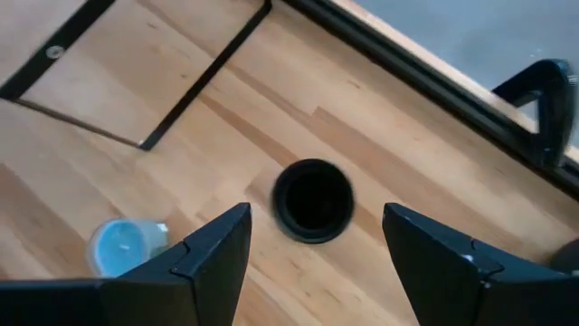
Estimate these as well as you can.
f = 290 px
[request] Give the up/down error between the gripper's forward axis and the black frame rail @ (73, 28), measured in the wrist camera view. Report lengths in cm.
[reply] up: 6.9
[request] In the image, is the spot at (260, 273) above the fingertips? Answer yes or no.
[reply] no
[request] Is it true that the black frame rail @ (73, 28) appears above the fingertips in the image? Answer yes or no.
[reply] yes
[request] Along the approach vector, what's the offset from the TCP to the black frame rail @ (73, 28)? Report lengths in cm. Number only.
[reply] 8.1
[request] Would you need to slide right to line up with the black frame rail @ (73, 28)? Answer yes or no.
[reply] no
